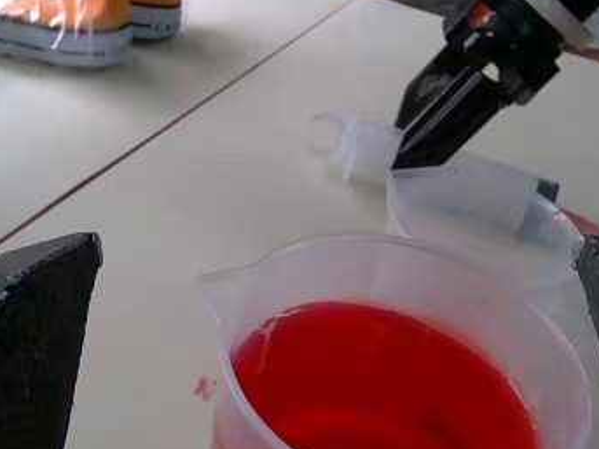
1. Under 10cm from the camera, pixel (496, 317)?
nope
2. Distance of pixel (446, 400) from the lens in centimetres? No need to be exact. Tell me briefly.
Somewhere near 21cm.
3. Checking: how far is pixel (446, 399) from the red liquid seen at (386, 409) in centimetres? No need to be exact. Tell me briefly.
~2cm
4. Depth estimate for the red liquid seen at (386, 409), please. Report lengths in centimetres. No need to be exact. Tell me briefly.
Its depth is about 22cm.
